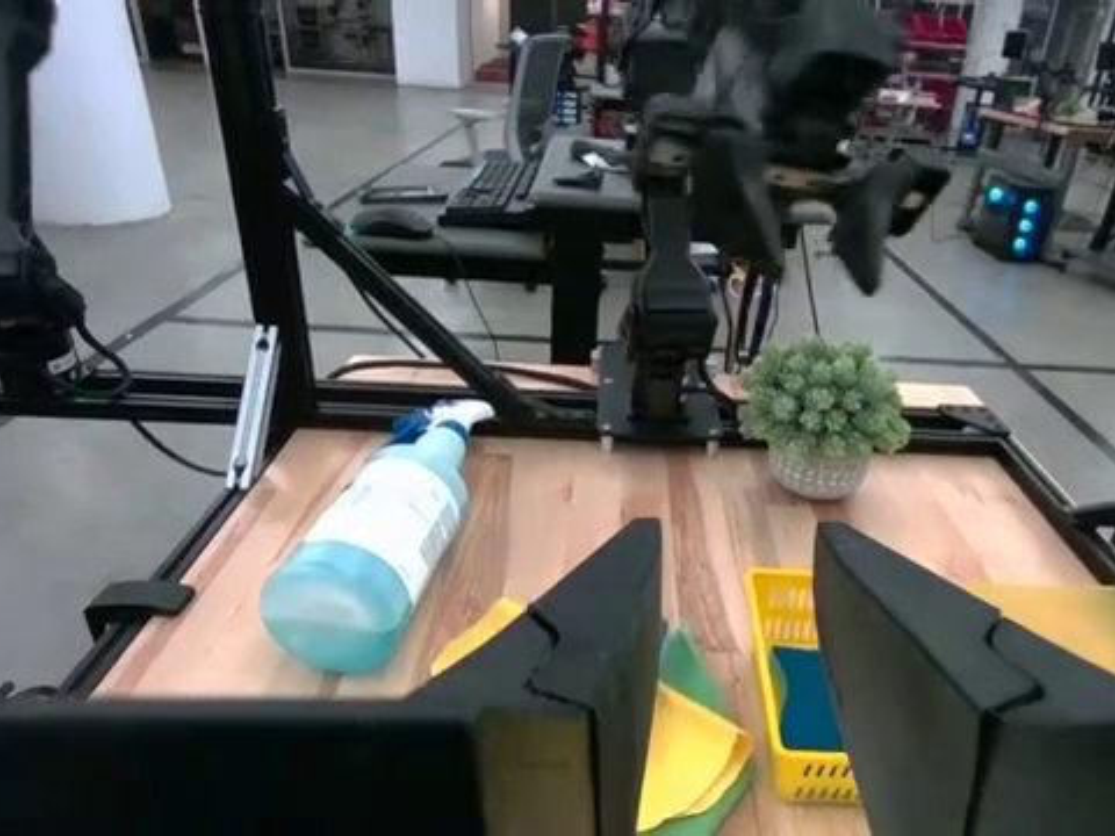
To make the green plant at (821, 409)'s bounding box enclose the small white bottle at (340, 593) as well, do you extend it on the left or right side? left
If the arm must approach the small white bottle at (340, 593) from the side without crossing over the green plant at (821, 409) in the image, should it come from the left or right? left
